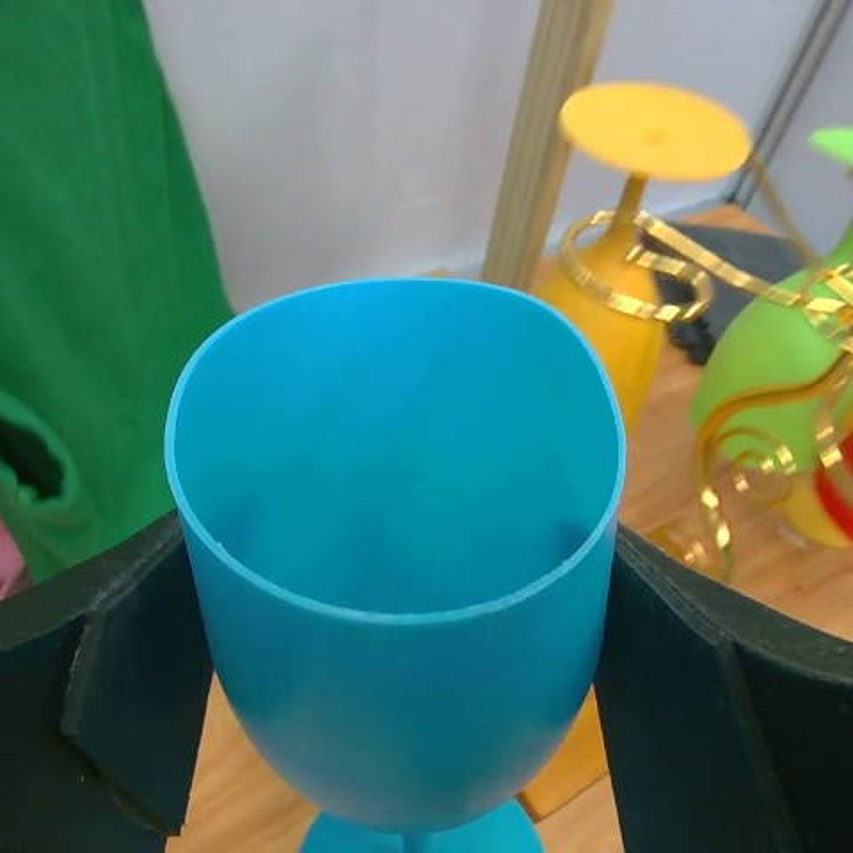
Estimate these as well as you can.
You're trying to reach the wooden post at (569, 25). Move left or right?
Right
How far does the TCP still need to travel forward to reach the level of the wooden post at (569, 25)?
37.0 cm
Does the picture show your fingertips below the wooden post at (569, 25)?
Yes
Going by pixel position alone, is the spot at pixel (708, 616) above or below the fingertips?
Below
